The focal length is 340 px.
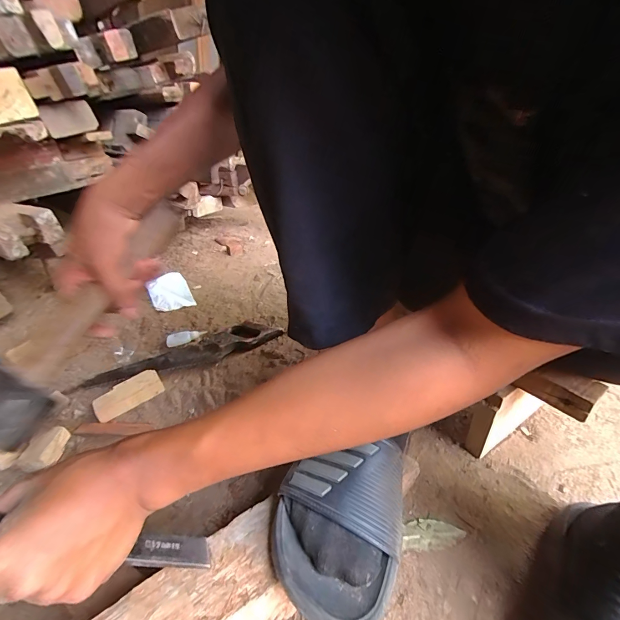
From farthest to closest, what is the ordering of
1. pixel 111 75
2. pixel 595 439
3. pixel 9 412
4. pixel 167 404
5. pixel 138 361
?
pixel 111 75 > pixel 138 361 > pixel 167 404 > pixel 595 439 > pixel 9 412

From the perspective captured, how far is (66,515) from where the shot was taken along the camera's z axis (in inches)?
8.06

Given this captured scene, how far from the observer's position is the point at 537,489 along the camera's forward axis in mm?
398

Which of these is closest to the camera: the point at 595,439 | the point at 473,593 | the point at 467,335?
the point at 467,335

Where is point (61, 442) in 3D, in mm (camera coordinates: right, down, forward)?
(-374, 199, 511)

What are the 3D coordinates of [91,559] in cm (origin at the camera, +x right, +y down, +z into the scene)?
(-13.4, 15.2, 20.7)

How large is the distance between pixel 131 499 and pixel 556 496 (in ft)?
1.454

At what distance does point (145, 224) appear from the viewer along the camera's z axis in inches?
14.17

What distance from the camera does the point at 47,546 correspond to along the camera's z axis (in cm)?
19.4

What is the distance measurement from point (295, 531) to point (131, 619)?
0.128 metres

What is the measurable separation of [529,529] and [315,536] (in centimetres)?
26.0

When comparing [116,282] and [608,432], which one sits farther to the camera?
[608,432]

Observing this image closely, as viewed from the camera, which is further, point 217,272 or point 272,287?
point 217,272

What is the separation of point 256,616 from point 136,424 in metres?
0.370

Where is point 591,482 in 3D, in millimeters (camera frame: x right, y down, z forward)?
(332, 204, 401)

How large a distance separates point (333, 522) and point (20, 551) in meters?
0.199

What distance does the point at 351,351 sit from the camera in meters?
0.224

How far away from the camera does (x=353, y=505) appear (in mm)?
273

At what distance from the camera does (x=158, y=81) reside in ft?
2.696

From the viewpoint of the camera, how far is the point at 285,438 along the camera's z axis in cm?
21.3

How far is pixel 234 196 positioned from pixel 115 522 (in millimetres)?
1140

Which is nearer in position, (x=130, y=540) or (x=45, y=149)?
(x=130, y=540)

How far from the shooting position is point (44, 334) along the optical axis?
26.96 inches
